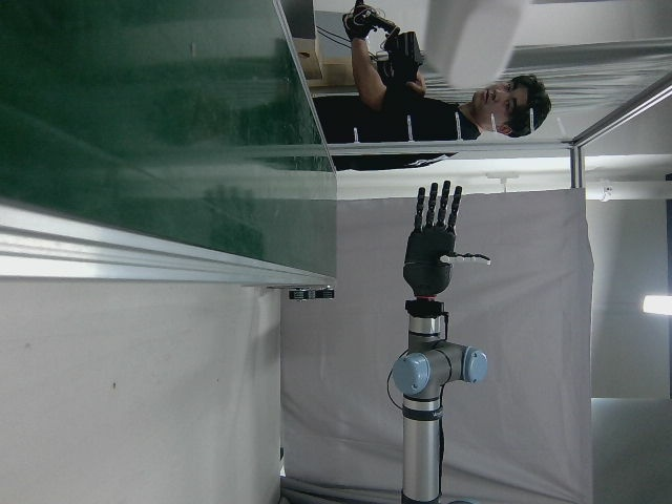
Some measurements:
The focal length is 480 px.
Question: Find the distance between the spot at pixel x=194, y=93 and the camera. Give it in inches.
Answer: Depth: 10 in.

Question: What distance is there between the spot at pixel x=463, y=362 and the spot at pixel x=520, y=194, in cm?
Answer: Best guess: 69 cm.

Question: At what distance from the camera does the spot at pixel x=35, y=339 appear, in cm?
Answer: Its depth is about 43 cm.

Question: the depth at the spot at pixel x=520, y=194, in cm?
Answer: I'd say 151 cm.

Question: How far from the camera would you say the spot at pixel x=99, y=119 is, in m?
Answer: Roughly 0.17 m from the viewpoint.

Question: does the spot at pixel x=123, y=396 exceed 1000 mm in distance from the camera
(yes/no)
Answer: no

